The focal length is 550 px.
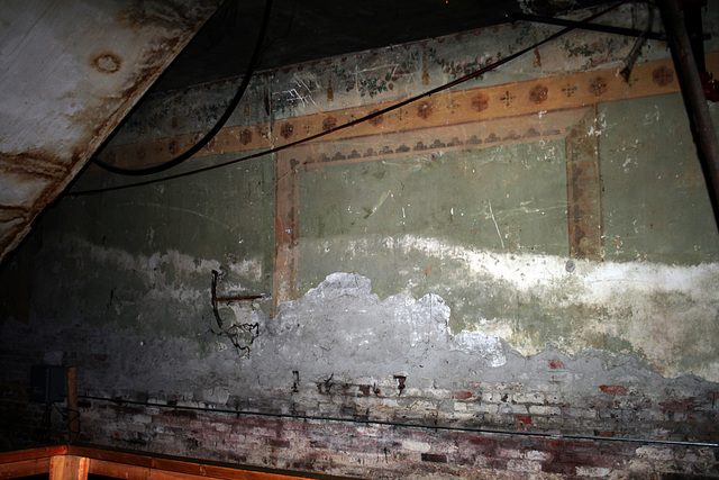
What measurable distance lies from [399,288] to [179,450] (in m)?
2.28

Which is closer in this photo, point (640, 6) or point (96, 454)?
point (96, 454)

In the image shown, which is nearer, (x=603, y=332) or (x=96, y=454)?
(x=96, y=454)

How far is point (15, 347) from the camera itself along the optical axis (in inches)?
211

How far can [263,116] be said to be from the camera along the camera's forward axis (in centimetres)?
442

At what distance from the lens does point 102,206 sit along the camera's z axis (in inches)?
199

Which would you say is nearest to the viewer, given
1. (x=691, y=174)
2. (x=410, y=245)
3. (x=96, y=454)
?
(x=96, y=454)

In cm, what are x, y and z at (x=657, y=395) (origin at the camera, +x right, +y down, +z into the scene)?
(168, 87, 310)

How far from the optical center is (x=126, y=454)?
257cm

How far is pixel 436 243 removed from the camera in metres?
3.73

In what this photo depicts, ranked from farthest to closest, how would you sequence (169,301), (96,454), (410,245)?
(169,301) > (410,245) > (96,454)

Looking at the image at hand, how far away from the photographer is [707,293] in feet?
10.0

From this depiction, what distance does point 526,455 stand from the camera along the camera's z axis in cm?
333

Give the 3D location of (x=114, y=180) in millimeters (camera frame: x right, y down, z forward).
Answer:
(-2255, -547, 5043)

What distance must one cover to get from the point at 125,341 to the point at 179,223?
115 cm

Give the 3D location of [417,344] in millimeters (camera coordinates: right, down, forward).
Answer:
(391, 706, 3707)

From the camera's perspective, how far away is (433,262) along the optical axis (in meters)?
3.73

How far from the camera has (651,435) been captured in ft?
10.1

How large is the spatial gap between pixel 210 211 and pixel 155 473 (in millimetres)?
2449

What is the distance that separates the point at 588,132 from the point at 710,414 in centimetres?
173

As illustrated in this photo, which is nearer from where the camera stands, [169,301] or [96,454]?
[96,454]

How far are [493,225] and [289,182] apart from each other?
5.27 feet

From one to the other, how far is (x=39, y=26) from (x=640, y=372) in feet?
11.9
